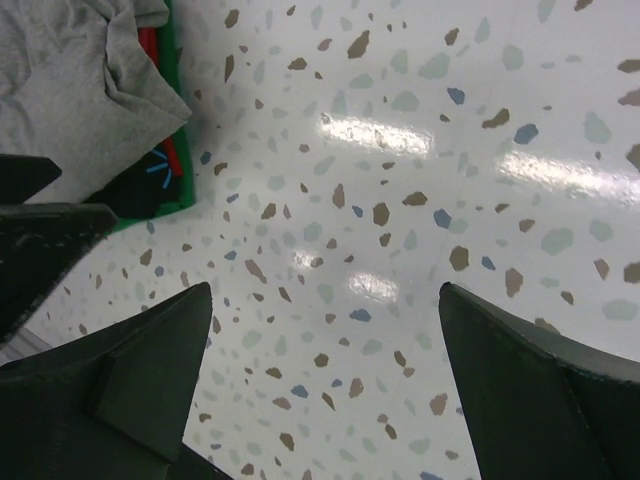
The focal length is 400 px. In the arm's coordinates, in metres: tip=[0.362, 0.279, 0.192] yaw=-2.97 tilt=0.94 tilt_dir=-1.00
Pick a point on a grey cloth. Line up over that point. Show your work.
Grey cloth: pixel (87, 104)
Where the gripper would land: (432, 261)
Gap right in the picture ≈ -0.239 m
Gap up in the picture ≈ 0.122 m
Picture right, in the arm's axes = (cos(yaw), sin(yaw)) = (cos(-2.97), sin(-2.97)) = (-0.985, -0.171)
Picture up, in the arm's axes = (-sin(yaw), cos(yaw)) = (0.171, -0.985)
Move = gap right × picture right + gap up × picture up = -0.239 × (-0.985, -0.171) + 0.122 × (0.171, -0.985) = (0.256, -0.079) m
New position = tip + move = (0.362, 0.279) + (0.256, -0.079) = (0.618, 0.200) m
Distance to move = √(0.256² + (-0.079)²) = 0.268 m
Already lined up (within 0.02 m)? 0.268 ≥ 0.02, so no
